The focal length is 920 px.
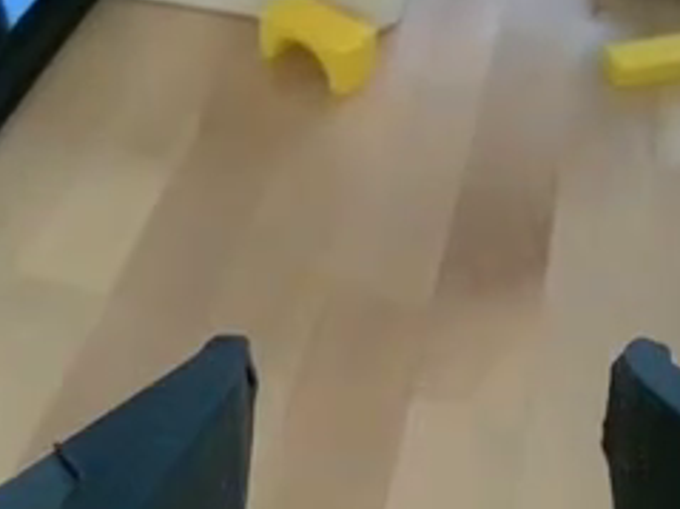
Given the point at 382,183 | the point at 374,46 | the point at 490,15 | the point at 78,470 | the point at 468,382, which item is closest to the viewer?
the point at 78,470

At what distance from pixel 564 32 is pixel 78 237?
320mm

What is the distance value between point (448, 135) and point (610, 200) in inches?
3.65

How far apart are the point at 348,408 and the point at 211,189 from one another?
14.5 centimetres

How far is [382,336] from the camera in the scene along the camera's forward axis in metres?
0.407

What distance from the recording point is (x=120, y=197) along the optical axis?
0.460 m

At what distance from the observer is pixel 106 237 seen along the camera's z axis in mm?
442

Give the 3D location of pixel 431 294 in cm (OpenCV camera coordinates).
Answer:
(4.2, 1.8, 42.4)

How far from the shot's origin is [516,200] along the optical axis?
466mm

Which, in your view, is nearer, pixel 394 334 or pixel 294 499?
pixel 294 499

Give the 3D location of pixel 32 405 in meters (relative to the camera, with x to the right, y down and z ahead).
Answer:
(-0.126, 0.062, 0.379)

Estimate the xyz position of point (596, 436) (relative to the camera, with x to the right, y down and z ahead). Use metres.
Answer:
(0.104, 0.074, 0.375)

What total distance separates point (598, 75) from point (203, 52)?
23.4cm

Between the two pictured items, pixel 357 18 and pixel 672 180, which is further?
pixel 357 18

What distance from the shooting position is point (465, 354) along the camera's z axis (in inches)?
15.82

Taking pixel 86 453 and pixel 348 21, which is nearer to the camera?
pixel 86 453

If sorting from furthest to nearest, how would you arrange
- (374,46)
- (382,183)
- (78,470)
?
1. (374,46)
2. (382,183)
3. (78,470)

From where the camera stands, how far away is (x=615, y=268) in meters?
0.438

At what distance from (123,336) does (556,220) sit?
0.215 meters

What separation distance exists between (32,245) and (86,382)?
0.087 m

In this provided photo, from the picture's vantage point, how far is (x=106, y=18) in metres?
0.565

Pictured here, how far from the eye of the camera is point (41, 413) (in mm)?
377

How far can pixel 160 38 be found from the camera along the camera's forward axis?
0.551 meters
